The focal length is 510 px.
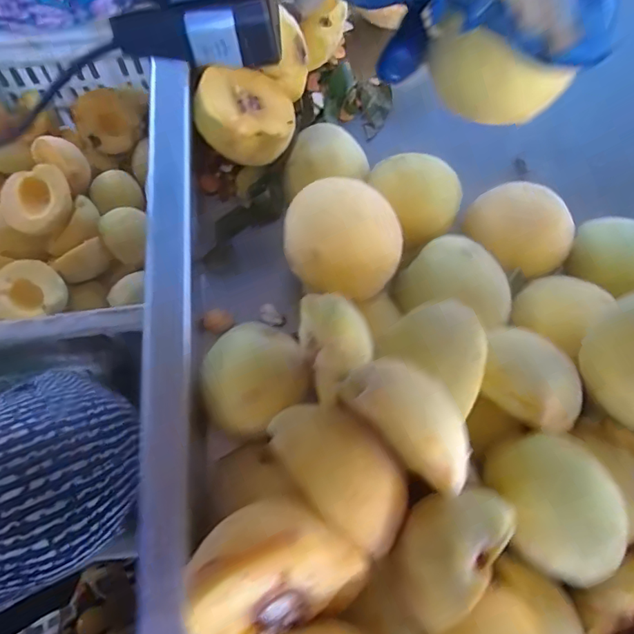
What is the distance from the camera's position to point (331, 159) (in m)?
0.33

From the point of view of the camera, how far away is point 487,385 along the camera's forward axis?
0.26 m

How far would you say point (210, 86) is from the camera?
1.020 ft

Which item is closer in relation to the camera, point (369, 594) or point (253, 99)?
point (369, 594)

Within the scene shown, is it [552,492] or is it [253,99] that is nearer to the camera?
[552,492]

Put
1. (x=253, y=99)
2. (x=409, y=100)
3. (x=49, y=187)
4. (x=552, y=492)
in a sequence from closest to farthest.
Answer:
(x=552, y=492) → (x=253, y=99) → (x=409, y=100) → (x=49, y=187)

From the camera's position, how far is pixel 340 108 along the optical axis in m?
0.36

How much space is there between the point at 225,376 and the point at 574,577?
0.618 feet

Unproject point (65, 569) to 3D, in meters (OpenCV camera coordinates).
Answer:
(-0.131, 0.131, 0.269)

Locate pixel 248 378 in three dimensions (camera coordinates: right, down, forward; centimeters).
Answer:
(-3.5, 3.1, 26.4)

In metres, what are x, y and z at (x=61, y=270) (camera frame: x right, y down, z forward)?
(-0.251, -0.046, 0.500)

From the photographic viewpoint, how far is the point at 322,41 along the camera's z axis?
0.35m

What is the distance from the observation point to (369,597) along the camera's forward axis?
238 mm

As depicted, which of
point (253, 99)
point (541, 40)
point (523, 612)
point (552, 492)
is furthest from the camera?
point (253, 99)

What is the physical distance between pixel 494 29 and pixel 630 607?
0.835ft

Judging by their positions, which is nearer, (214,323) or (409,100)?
(214,323)

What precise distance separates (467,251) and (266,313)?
0.12 m

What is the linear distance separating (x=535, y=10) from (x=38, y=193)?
1.578 feet

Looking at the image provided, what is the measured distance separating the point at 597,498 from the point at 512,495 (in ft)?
0.11

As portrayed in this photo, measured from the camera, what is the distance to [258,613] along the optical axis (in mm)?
207

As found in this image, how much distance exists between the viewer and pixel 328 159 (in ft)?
1.07

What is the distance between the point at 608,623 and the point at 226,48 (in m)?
0.31

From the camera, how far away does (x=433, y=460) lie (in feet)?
0.63
